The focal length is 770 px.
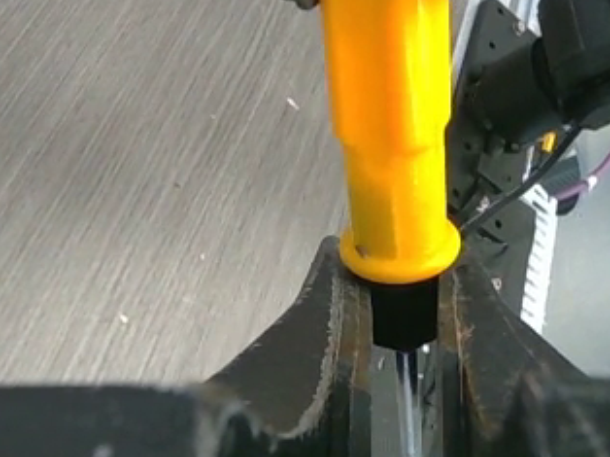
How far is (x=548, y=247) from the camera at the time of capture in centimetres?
53.8

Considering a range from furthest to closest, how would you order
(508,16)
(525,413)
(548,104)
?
1. (508,16)
2. (548,104)
3. (525,413)

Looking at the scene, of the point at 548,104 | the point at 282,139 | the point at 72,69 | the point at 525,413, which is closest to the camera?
the point at 525,413

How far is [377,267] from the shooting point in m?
0.118

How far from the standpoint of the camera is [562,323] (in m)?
0.523

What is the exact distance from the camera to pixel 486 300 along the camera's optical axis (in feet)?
0.338

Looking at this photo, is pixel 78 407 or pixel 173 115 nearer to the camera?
pixel 78 407

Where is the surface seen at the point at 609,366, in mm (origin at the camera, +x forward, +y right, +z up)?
(540, 221, -101)

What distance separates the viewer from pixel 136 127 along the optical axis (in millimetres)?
387

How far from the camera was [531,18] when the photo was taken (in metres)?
0.602

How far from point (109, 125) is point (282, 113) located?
0.102m

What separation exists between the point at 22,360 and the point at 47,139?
0.098m

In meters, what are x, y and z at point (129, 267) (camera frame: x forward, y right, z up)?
(0.365, -0.079, -0.017)

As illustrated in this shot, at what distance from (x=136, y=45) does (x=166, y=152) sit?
0.191ft

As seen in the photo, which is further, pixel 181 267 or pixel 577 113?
pixel 577 113

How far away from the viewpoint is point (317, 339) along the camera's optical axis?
93mm

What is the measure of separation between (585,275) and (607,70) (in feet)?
0.623

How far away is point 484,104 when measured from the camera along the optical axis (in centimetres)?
50.7

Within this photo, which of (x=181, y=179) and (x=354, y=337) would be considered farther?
(x=181, y=179)

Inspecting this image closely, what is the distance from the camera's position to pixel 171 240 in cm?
38.0

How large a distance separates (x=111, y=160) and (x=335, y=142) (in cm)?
13.6

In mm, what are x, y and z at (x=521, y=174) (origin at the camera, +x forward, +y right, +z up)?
(531, 155, 38)

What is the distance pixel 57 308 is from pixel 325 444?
12.46 inches
